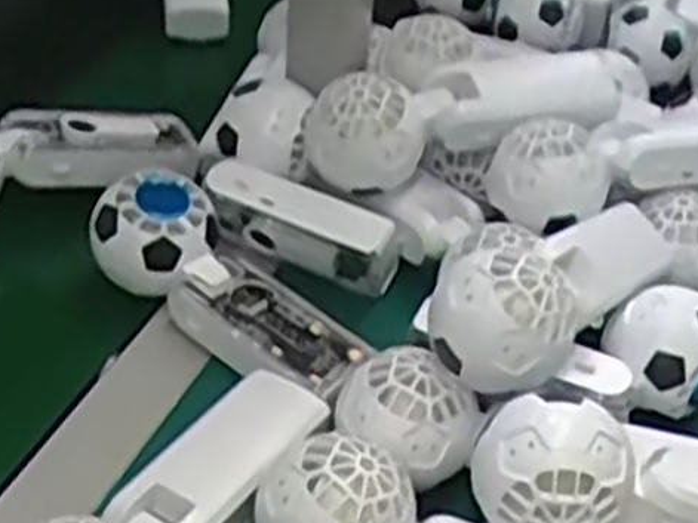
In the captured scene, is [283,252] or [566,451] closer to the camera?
[566,451]

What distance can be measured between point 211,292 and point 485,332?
0.158 m

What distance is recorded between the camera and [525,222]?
60.9 cm

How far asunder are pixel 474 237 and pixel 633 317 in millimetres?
90

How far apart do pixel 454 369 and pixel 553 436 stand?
7.1 centimetres

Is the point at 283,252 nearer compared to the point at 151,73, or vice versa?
the point at 283,252

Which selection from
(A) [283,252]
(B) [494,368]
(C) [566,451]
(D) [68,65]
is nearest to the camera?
(C) [566,451]

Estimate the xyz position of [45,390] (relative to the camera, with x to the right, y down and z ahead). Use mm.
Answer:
(-162, 69, 616)

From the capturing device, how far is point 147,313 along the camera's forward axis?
59.7cm

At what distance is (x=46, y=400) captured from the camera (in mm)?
615

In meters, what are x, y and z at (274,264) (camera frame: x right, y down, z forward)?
(-0.041, 0.002, 0.633)

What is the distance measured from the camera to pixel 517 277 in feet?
1.556

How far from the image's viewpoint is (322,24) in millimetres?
669

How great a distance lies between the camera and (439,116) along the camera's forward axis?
60.9 cm

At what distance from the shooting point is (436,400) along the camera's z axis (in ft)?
1.598

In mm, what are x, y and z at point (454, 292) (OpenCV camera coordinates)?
(44, 13, 479)

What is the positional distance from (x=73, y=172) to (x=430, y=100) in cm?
20.5

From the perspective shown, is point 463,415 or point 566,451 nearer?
point 566,451

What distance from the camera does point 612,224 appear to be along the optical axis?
0.567 metres

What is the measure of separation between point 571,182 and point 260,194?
0.164m

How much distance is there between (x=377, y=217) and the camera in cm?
60.3

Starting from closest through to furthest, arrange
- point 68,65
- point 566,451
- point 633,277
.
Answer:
point 566,451, point 633,277, point 68,65

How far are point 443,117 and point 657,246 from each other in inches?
5.18
